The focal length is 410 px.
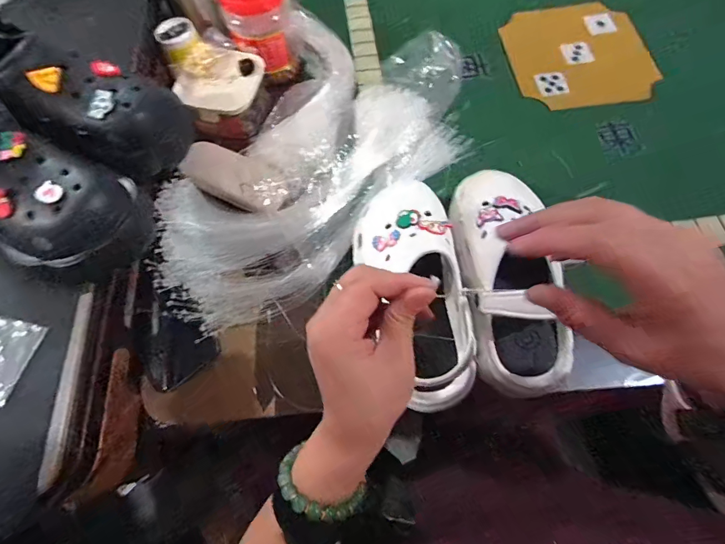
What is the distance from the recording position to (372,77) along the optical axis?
0.651 metres

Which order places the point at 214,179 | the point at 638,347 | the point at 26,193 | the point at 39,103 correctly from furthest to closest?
the point at 214,179 → the point at 39,103 → the point at 26,193 → the point at 638,347

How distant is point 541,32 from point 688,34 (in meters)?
0.440

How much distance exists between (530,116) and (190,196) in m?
0.507

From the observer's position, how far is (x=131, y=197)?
1.240 ft

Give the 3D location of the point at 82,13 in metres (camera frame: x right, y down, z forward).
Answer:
(-0.372, -0.344, 0.545)

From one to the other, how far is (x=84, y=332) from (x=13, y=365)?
2.28 inches

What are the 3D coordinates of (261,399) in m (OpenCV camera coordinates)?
(-0.114, 0.145, 0.463)

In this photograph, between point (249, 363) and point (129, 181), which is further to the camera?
point (249, 363)

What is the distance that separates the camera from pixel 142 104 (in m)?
0.405

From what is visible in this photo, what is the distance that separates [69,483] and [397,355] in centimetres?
32.2

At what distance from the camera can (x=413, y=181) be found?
0.481 meters

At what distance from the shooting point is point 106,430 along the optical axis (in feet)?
1.312

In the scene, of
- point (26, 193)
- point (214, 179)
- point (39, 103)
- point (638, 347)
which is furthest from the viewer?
point (214, 179)

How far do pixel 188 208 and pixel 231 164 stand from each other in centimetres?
8.1

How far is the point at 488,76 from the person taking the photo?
640mm

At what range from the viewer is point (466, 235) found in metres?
0.448

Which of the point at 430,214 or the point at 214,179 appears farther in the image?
the point at 214,179

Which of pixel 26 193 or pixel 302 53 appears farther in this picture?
pixel 302 53

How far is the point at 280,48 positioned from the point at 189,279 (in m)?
0.359

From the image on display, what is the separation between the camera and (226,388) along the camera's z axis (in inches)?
18.19

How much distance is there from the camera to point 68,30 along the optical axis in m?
0.525

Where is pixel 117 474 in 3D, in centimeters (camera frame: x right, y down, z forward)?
(-25.6, 21.2, 42.8)
